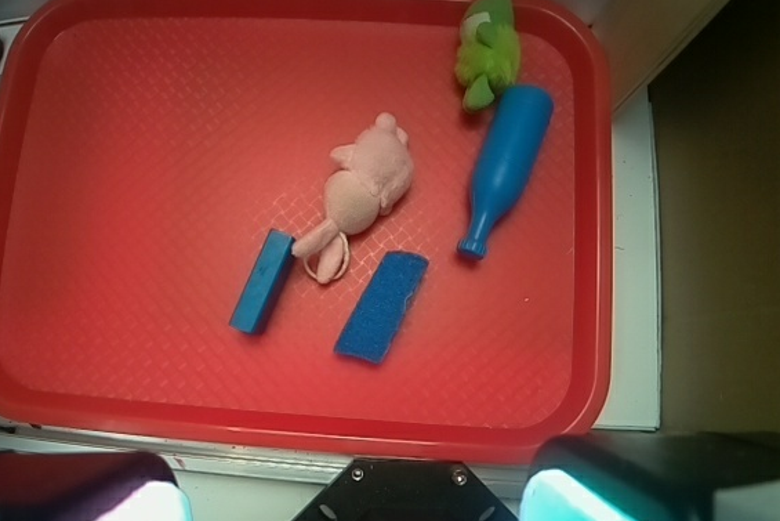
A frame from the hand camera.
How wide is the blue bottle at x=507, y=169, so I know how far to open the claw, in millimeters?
Looks like 32 millimeters.

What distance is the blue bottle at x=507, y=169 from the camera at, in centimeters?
26.4 centimeters.

